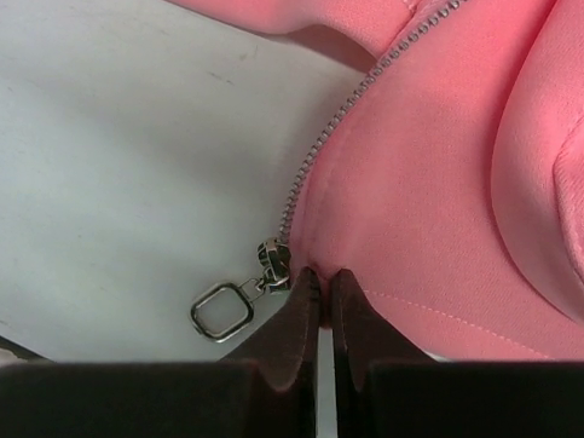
The distance from the camera to the point at <84, 407> comes out to 3.4 centimetres.
The distance between the lens and the point at <423, 188> is 13.4 centimetres.
The distance from the camera to the point at <386, 330> comes out to 9.3 centimetres.
From where the picture was taken, the point at <528, 130> is about 11.1 centimetres away.
The depth of the point at <437, 309> is 14.1 centimetres.
The distance from the camera to the point at <388, 203> comes out to 13.8 centimetres.
